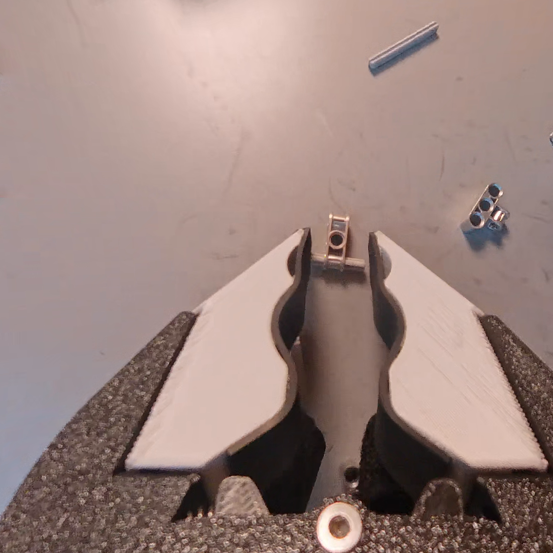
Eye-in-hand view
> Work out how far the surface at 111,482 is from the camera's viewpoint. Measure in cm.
About 6.6 cm.
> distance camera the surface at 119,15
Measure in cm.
About 18.4 cm.
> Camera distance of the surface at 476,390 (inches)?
About 2.8 in.
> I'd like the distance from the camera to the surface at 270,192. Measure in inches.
About 6.5 in.
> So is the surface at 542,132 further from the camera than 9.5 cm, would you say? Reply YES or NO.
YES.
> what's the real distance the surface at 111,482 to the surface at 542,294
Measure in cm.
About 16.2 cm.
